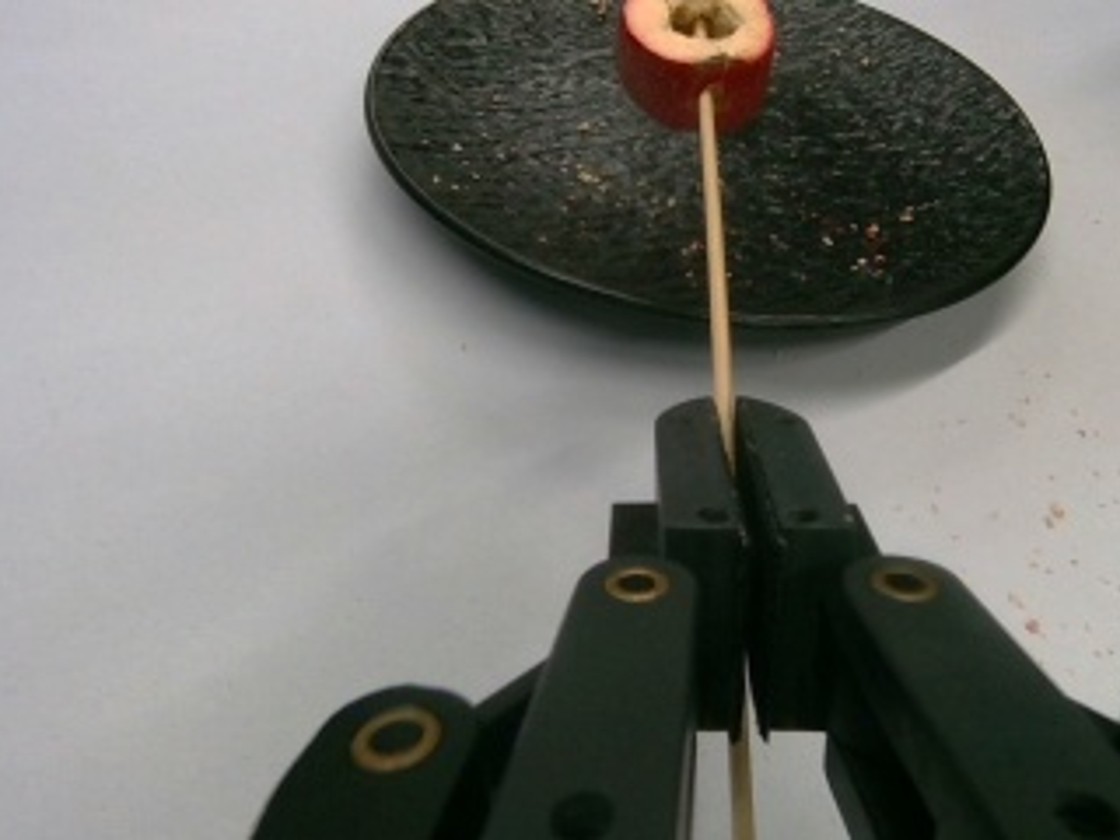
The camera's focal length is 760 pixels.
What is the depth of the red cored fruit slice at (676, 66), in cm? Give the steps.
Physical span: about 3.2 cm
Edge pixels: (621, 66), (771, 66)
Apparent span = 771 - 621 = 150 px
Distance = focal length * physical span / apparent span = 760 * 3.2 / 150 = 16.2 cm
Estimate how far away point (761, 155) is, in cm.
24.2
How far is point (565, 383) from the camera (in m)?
0.184
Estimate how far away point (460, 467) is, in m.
0.165
